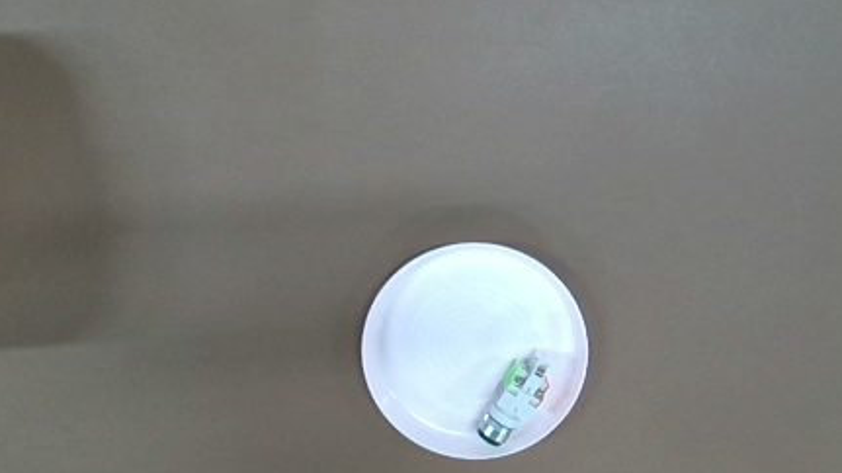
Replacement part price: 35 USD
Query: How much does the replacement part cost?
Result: 35 USD
Query: How wide is the plate at pixel 442,323, so I know how far to open the claw, in millimeters? No need to be exact.
Result: 185mm.
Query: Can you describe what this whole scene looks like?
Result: A round white plate sits on a plain brownish-grey surface, with a small component lying on it. The component has a pale body with a green part and a shiny metallic end. The rest of the surface is empty, apart from soft shadows on the left.
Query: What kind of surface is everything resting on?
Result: A plain brownish-grey surface
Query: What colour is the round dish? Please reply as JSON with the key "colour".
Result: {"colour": "white"}
